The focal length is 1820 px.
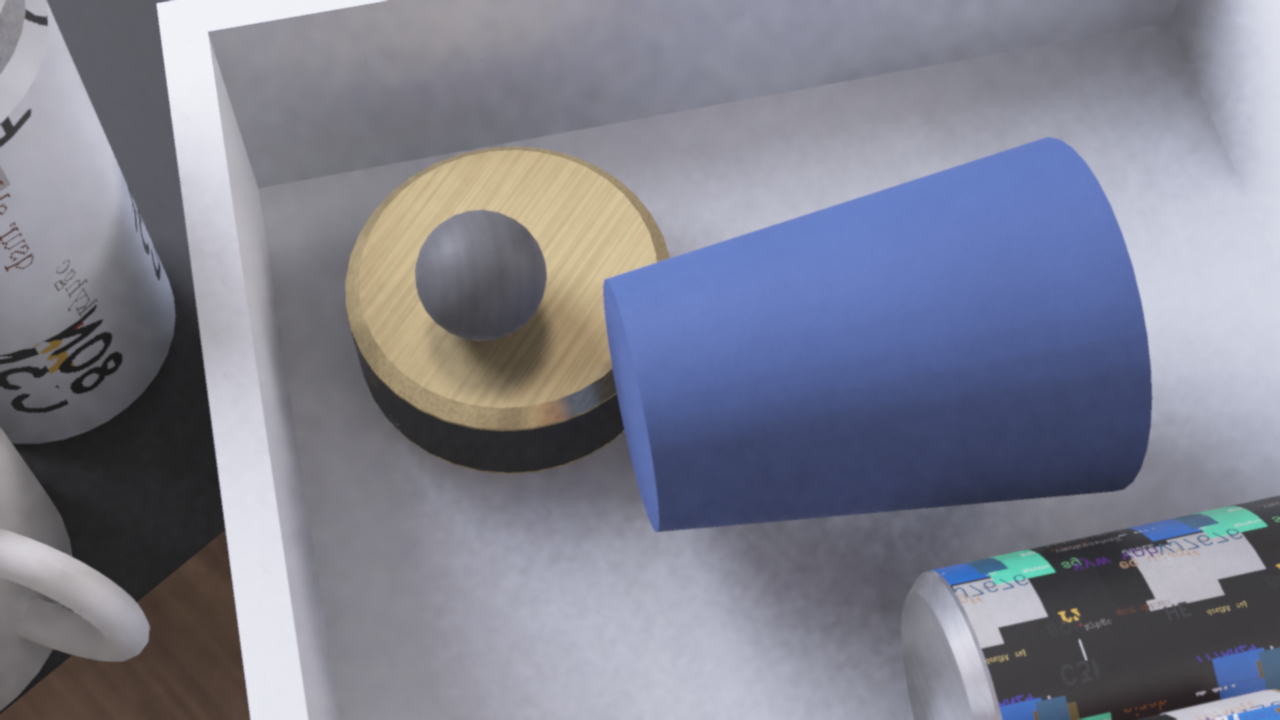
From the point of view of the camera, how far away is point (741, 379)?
15.64 inches

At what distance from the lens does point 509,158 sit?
0.486 metres

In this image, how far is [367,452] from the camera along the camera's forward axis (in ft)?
1.587

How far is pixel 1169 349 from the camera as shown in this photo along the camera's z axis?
0.500 m

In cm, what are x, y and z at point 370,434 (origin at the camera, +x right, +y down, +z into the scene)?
(-7.2, 2.0, 48.6)

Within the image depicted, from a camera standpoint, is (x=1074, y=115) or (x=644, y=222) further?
(x=1074, y=115)

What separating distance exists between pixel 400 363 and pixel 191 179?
68 mm

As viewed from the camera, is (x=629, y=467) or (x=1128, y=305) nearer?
(x=1128, y=305)

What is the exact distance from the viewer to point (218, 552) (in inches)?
18.63

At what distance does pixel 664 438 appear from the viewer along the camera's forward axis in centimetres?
39.9

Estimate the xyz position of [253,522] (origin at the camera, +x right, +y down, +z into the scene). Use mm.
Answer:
(-84, 35, 396)

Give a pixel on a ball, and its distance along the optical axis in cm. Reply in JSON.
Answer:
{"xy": [480, 275], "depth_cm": 43.4}

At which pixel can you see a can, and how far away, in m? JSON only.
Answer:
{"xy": [523, 373], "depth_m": 0.456}

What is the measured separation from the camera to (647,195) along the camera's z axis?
1.713 feet

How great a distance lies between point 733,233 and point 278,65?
134 mm

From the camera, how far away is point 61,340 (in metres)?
0.445

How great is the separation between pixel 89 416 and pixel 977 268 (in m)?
0.235

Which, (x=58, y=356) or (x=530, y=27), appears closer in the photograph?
(x=58, y=356)

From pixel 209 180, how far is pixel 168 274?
8.4cm
